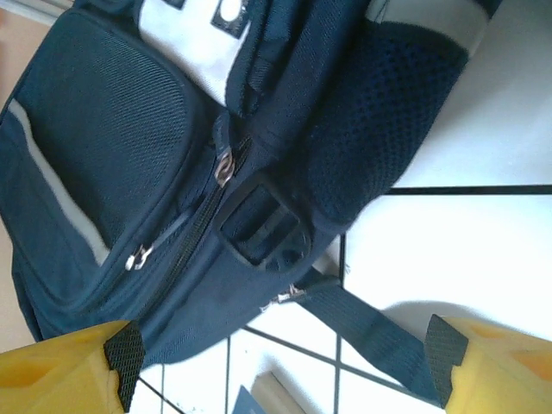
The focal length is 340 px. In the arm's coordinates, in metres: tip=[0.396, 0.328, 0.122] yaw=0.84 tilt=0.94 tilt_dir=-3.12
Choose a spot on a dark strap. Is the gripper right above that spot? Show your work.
Dark strap: at (379, 332)
Where the gripper would land: (423, 302)
Gap right in the image ≈ -0.020 m
Gap up in the image ≈ -0.014 m
Image right, in the arm's axes = (cos(yaw), sin(yaw)) = (cos(0.84), sin(0.84)) = (0.667, 0.745)
Image up, in the arm's axes = (-sin(yaw), cos(yaw)) = (-0.745, 0.667)
Move = gap right × image right + gap up × image up = -0.020 × (0.667, 0.745) + (-0.014) × (-0.745, 0.667) = (-0.003, -0.024) m
New position = tip + move = (0.396, 0.328) + (-0.003, -0.024) = (0.393, 0.304) m
Length of the move = √((-0.003)² + (-0.024)²) = 0.024 m
Lined up (within 0.02 m)? 0.024 ≥ 0.02, so no
